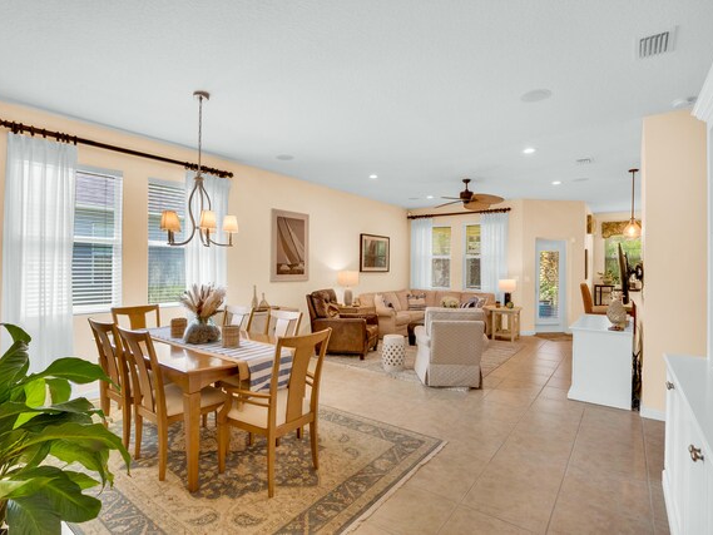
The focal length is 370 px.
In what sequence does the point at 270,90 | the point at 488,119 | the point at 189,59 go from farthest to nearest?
the point at 488,119
the point at 270,90
the point at 189,59

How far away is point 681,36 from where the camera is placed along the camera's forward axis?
7.61ft

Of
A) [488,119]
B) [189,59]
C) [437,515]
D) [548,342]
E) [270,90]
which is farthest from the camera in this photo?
[548,342]

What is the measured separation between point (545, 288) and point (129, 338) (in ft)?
26.0

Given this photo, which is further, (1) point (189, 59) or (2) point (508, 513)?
(1) point (189, 59)

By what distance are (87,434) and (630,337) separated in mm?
4497

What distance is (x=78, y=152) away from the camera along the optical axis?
3684 mm

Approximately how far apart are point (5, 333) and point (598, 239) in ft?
38.1

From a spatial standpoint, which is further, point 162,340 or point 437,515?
point 162,340

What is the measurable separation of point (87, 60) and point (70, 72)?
29cm

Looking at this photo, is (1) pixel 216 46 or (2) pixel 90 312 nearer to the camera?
(1) pixel 216 46

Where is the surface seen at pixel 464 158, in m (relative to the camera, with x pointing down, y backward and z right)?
(-1.44, -4.97, 1.42)

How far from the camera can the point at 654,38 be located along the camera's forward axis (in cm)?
233

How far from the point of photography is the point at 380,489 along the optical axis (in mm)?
2381

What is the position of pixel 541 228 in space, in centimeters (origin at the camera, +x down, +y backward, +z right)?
(-81, -785, 384)

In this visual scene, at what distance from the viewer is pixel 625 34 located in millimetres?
2295

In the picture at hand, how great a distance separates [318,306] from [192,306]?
316 centimetres

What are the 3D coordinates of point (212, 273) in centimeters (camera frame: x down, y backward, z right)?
(8, -476, -185)

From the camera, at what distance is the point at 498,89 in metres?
3.00

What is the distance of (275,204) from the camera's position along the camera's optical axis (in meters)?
5.77

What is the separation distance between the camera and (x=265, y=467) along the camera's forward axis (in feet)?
8.42

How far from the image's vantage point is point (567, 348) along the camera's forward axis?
6.51 meters

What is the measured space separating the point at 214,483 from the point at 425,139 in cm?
379
